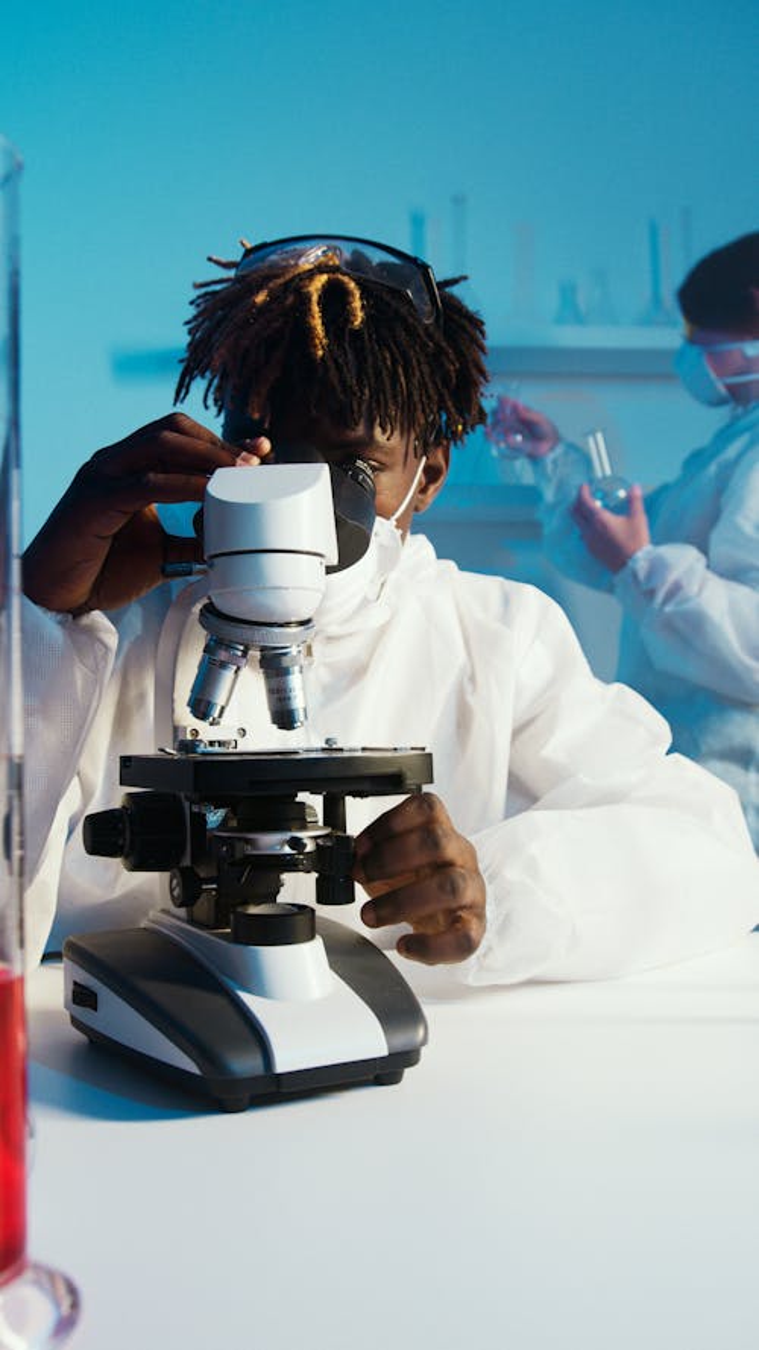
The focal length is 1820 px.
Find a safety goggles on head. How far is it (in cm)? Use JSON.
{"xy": [354, 264], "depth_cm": 127.2}
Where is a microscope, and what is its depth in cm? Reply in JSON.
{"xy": [251, 831], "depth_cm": 102.4}
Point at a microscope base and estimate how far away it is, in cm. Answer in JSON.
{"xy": [240, 1024], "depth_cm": 97.2}
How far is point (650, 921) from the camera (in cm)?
122.4
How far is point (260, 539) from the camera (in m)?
0.983
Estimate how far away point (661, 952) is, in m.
1.241
